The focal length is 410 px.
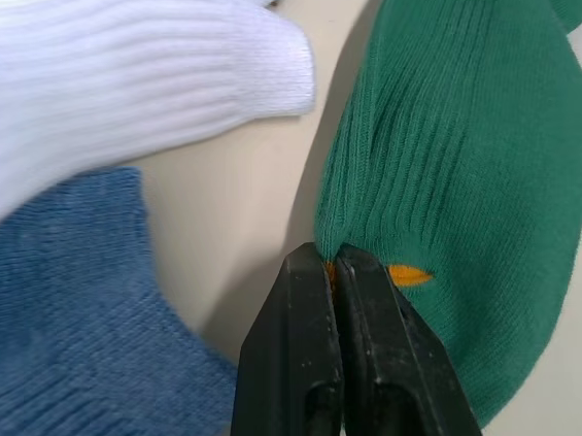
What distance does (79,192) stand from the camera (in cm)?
8.2

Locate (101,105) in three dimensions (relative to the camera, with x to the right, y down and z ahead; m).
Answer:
(-0.039, -0.023, 0.083)

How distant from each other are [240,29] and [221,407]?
84 mm

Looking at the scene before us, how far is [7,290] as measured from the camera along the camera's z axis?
7.2 cm

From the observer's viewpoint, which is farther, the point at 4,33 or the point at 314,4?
the point at 314,4

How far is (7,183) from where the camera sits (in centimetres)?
7.2

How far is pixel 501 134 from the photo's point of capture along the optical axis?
0.358 ft

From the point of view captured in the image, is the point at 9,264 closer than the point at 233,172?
Yes

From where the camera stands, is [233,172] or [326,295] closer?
[326,295]

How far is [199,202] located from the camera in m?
0.099

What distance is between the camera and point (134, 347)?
77mm

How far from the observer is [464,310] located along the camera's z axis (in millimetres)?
97

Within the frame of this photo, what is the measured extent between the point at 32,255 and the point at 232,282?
0.041 metres

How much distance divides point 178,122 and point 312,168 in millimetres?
36

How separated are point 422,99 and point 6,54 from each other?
0.306ft

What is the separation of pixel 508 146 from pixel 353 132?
4.4cm

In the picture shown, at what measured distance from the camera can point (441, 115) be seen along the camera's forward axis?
0.105m

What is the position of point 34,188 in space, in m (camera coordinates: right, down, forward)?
(-0.049, -0.006, 0.076)

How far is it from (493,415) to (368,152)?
0.067m

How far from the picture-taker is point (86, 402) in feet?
0.234

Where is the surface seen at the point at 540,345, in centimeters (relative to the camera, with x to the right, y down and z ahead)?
(5.7, 2.9, 9.3)
